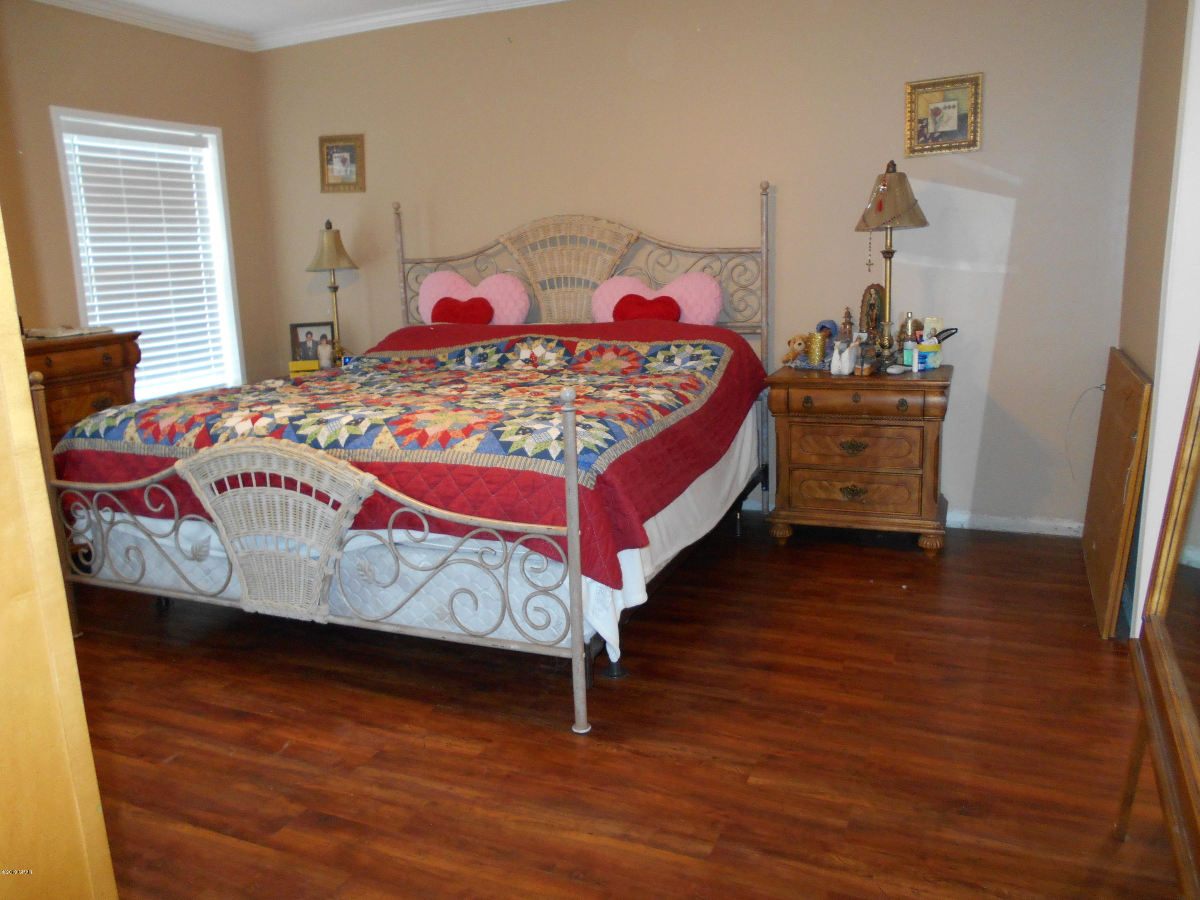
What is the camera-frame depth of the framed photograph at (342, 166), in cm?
485.8
